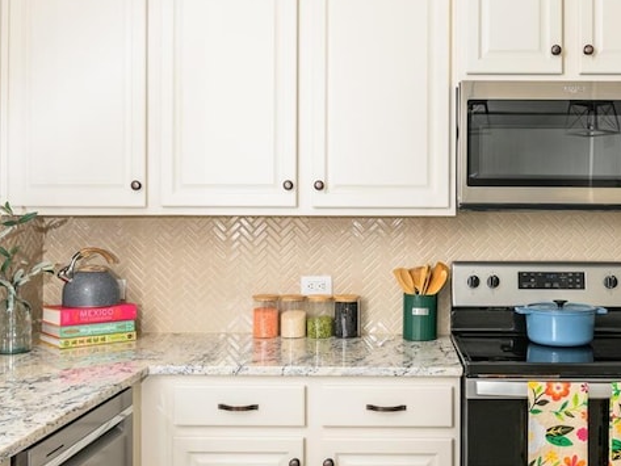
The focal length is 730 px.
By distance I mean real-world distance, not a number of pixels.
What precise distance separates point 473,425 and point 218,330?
112 centimetres

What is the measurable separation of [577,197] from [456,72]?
0.58 meters

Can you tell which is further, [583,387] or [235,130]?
[235,130]

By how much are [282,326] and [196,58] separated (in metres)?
1.01

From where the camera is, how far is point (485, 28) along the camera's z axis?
2.38 meters

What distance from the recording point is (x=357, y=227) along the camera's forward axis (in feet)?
9.21

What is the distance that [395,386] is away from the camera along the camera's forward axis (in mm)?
2178

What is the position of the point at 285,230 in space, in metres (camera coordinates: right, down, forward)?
(-0.10, -0.01, 2.82)

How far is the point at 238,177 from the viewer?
2470mm

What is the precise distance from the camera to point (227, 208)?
2482 mm

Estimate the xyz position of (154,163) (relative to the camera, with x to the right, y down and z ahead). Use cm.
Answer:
(-53, -24, 249)

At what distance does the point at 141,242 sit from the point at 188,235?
19cm

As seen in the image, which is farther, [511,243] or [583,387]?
[511,243]

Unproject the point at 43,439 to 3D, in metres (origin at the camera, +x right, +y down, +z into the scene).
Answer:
(-0.57, 0.44, 1.56)

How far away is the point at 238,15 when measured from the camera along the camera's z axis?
2.47 m

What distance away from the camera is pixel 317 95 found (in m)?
2.46

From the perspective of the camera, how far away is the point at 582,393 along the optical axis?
6.67 ft

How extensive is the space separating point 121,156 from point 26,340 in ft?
2.26

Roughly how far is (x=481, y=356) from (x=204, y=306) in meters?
1.11

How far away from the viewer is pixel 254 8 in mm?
2464
